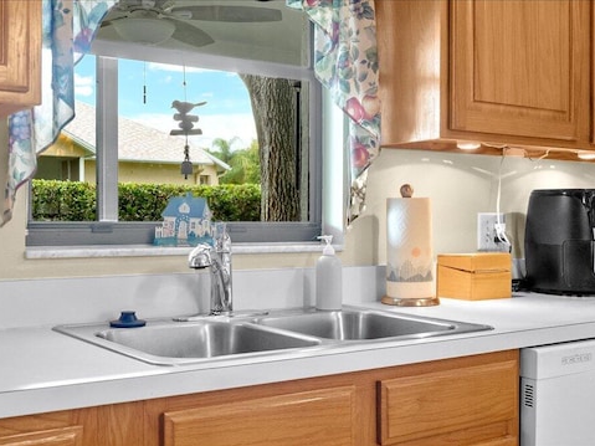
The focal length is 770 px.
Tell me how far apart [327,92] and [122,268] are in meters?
0.92

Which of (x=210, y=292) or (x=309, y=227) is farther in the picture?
(x=309, y=227)

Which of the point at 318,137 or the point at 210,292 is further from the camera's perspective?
the point at 318,137

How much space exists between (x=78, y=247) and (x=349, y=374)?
84 centimetres

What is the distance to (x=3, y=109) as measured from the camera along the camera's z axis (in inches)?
65.2

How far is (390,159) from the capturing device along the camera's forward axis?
2.52 metres

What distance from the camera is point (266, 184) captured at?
8.11 ft

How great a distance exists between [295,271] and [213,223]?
281mm

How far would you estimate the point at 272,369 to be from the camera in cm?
145

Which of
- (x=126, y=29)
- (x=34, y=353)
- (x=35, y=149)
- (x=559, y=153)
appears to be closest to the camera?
(x=34, y=353)

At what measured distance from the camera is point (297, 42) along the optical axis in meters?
2.51

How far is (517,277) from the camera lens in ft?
9.33

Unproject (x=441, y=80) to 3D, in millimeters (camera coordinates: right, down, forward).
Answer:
(414, -411, 2240)

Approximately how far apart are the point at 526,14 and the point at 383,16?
0.43 metres

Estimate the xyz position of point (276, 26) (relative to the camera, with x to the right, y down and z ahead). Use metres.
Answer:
(-0.07, -0.63, 2.47)

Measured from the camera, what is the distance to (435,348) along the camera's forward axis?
1.70m

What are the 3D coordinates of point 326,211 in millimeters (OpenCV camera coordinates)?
(91, -36, 2470)

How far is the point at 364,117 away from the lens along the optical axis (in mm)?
2352

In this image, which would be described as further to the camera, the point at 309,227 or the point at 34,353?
the point at 309,227

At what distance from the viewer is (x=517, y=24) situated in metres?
2.39

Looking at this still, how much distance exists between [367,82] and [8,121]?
1085 millimetres

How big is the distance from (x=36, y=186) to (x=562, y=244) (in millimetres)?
1701

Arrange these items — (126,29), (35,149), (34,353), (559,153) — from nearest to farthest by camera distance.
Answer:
(34,353)
(35,149)
(126,29)
(559,153)
